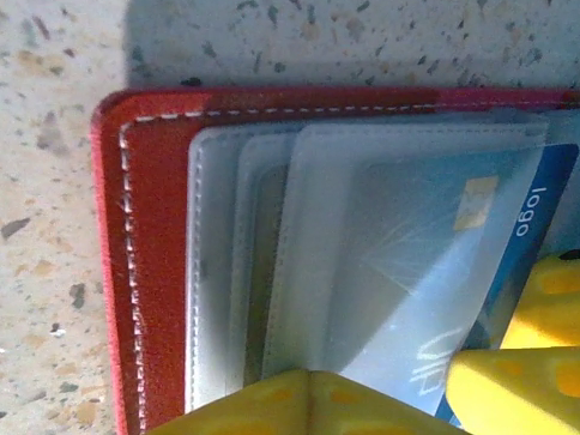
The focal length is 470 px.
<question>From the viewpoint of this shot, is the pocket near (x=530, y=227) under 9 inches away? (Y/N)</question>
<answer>Y.</answer>
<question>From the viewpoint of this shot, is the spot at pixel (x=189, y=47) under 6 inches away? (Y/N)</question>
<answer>Y.</answer>
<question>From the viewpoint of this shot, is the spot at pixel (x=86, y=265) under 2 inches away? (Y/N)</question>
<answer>N.</answer>
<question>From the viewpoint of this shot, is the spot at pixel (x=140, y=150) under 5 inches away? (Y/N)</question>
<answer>Y.</answer>
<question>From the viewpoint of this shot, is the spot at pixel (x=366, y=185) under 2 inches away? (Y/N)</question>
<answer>N.</answer>
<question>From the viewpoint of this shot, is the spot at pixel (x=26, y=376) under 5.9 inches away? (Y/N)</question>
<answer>Y.</answer>
